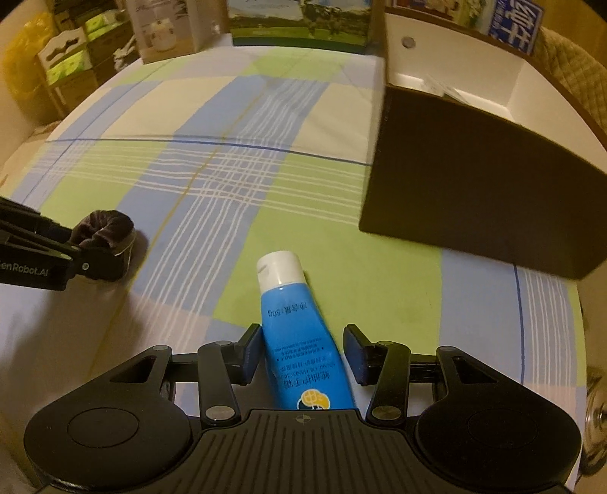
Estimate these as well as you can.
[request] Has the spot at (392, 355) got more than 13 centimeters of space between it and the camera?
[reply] no
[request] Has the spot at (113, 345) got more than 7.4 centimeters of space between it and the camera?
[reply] yes
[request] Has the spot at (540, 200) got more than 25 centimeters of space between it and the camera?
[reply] no
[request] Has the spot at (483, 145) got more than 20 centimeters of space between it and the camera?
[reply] no
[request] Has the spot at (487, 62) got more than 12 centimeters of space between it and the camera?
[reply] yes
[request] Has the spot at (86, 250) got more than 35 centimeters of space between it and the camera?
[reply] no
